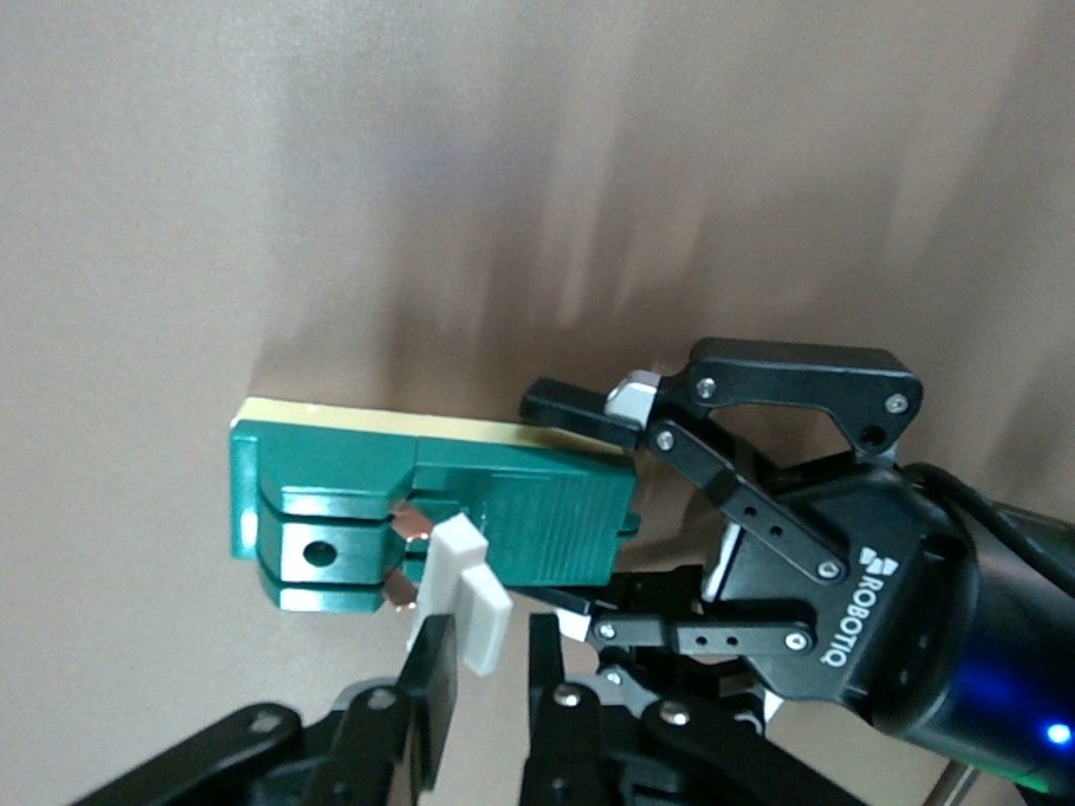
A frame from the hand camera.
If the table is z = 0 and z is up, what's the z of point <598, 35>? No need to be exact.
0 centimetres
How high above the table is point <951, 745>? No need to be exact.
9 centimetres
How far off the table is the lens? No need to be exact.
19 centimetres
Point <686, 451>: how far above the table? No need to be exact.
4 centimetres
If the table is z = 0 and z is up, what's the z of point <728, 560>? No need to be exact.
5 centimetres
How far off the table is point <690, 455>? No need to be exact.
4 centimetres
